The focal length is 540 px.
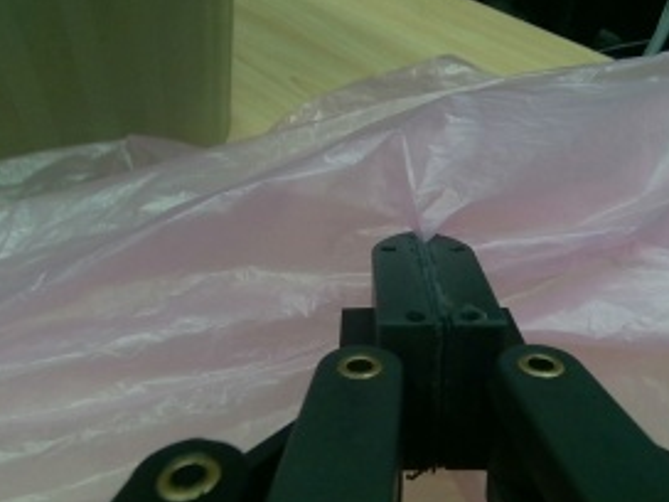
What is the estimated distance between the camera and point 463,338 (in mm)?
77

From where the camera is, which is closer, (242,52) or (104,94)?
(104,94)

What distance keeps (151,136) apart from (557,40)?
286 millimetres

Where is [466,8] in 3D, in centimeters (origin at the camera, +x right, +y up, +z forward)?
(9.5, 17.4, 37.5)

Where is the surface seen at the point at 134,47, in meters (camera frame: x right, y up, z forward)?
(-0.065, 0.066, 0.177)

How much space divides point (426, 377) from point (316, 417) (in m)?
0.023

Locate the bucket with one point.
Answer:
(40,57)

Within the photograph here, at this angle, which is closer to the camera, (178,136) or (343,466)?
(343,466)

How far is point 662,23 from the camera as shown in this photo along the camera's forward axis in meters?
1.479

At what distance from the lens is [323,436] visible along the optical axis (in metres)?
0.059

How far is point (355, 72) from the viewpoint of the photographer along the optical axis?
11.79 inches

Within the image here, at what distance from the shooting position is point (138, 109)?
195mm

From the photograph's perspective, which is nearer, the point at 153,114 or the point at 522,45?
the point at 153,114

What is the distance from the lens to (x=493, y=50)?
0.334m

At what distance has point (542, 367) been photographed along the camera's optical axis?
0.070 m

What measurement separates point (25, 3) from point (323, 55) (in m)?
0.185

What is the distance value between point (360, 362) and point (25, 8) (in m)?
0.142

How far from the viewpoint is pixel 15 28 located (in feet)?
0.501

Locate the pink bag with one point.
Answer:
[593,193]
